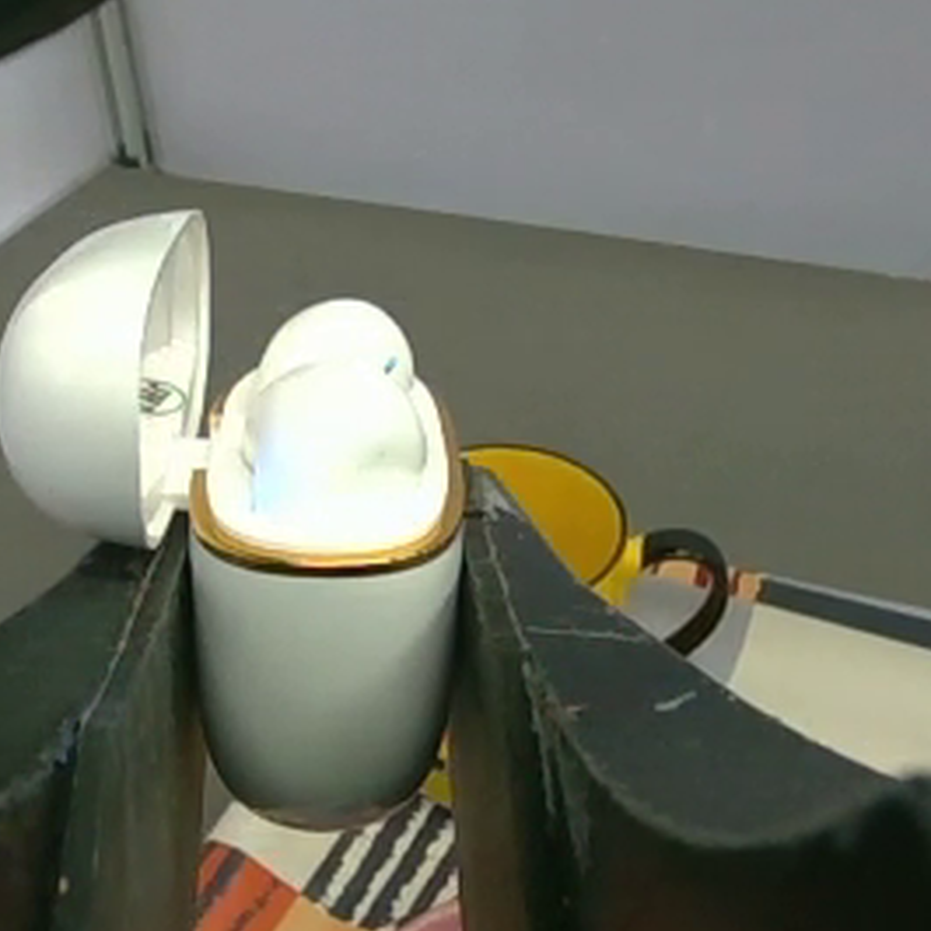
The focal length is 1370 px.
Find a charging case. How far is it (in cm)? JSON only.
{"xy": [320, 621], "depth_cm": 10.5}
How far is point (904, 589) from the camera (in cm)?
53.8
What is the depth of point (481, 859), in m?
0.101
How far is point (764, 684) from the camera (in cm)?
50.1
